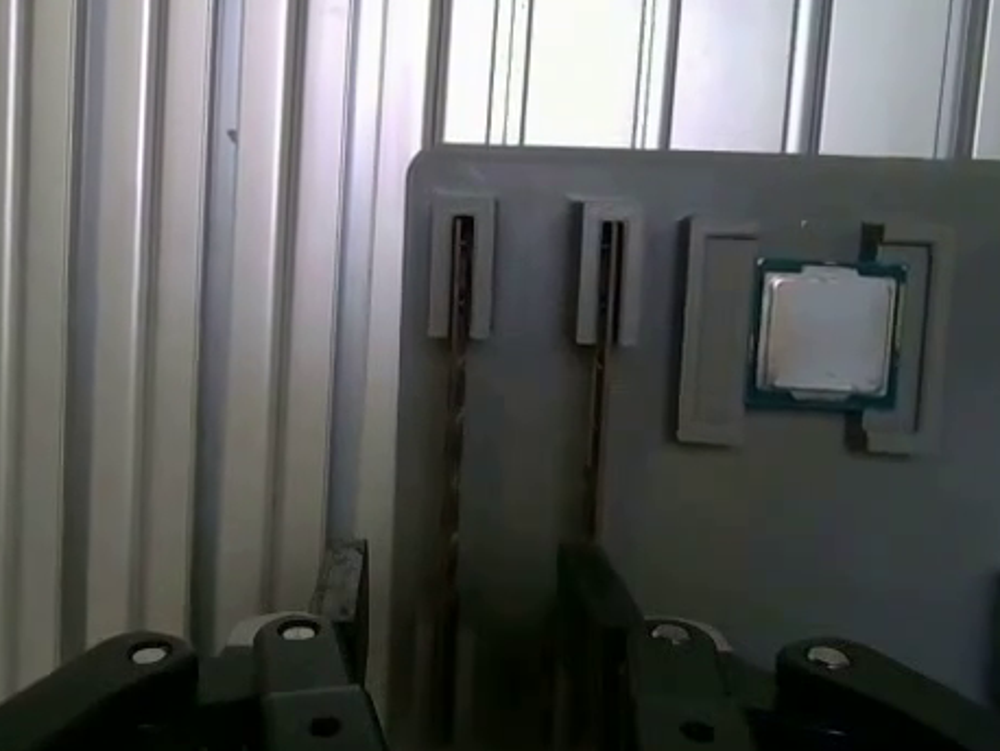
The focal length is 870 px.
<question>open gripper how much for the square silver processor chip in centimetres? No need to be exact.</question>
<answer>3 cm</answer>
